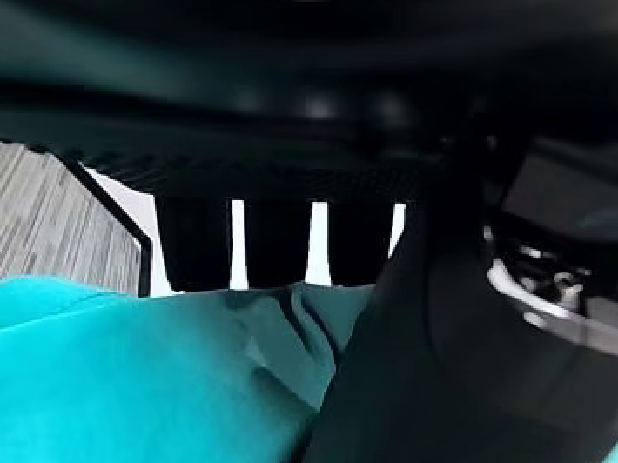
Would you say the spot at pixel (x=230, y=127) is behind the spot at pixel (x=338, y=291), depth-wise, from the camera's view?
=> No
Please tell me the depth of the spot at pixel (x=216, y=425) as seen from the camera. Report lengths in inches. No need to be exact. Number only.
=> 4
What's the camera depth reading for the spot at pixel (x=488, y=362) in inches? No need to be exact. Number only.
=> 2
Work out how far the spot at pixel (x=4, y=159) is from the spot at pixel (x=216, y=425). Report lengths in inches. No need to be exact. Number only.
=> 60
What distance separates the spot at pixel (x=4, y=159) from the camera in inches? No need to be exact. Number only.
=> 55
Where along the depth axis is the spot at pixel (x=145, y=162), counting from the camera in inches? No need to be exact. Number only.
=> 3
